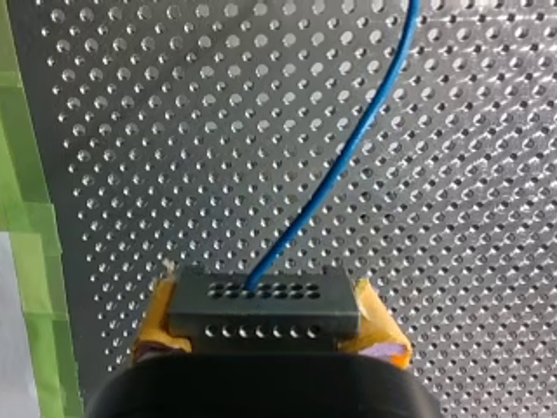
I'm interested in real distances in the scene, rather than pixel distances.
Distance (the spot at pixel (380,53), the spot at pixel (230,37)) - 10.6 cm
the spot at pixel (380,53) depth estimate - 37.7 cm
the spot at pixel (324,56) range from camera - 37.7 cm
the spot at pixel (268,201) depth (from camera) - 42.5 cm
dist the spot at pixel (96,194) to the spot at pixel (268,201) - 13.8 cm
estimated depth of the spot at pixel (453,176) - 41.8 cm
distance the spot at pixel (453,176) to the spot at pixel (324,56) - 13.9 cm
